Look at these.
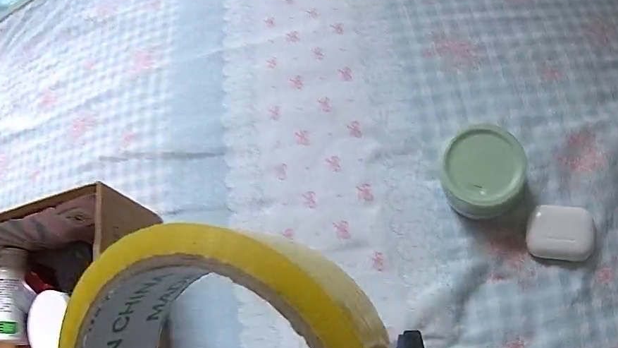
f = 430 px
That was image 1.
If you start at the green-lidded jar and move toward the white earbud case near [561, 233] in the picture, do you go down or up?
down
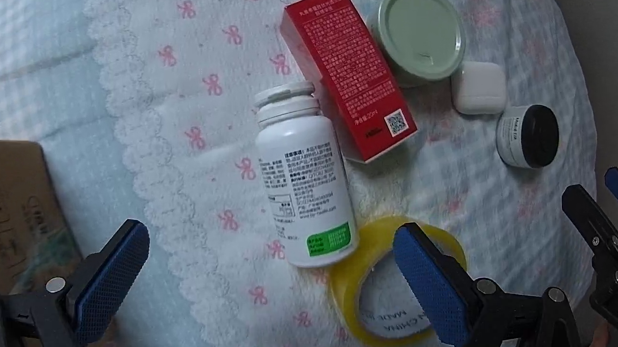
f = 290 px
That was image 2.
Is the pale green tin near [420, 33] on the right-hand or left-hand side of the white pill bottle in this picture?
right
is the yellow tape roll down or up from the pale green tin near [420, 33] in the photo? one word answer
down
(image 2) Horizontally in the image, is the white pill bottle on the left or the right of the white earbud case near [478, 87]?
left
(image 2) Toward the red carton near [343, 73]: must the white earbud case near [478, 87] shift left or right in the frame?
left
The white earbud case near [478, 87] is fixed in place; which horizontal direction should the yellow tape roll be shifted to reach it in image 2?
right
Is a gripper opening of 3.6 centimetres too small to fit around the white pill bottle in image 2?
yes
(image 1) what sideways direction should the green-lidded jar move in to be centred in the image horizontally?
left
